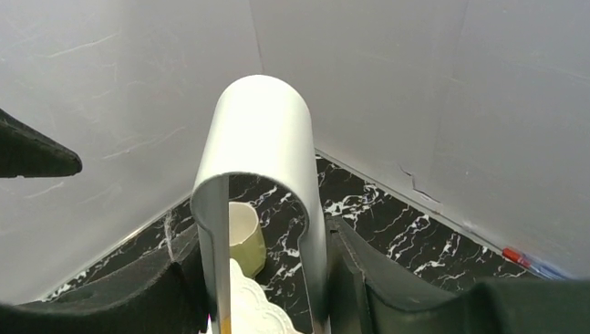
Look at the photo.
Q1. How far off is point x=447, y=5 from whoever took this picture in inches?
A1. 20.2

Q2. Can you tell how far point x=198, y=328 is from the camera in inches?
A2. 4.3

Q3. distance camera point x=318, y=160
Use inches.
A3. 32.4

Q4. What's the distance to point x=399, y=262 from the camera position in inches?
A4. 24.6

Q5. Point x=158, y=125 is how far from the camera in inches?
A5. 28.9

